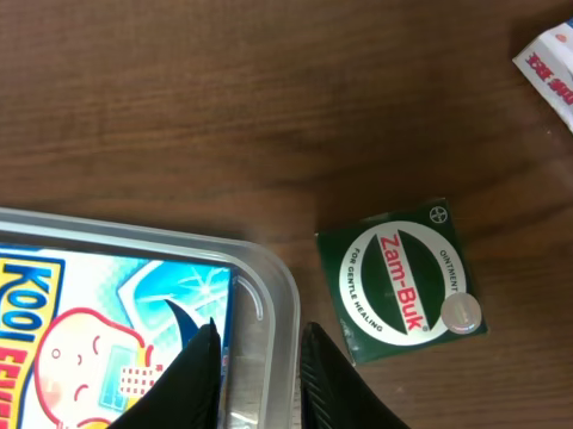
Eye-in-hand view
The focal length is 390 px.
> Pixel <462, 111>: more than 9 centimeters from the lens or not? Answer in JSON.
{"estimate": true}
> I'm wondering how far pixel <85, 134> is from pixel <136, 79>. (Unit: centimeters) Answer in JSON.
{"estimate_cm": 4.4}
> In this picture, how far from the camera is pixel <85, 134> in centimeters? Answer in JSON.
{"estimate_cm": 22.0}
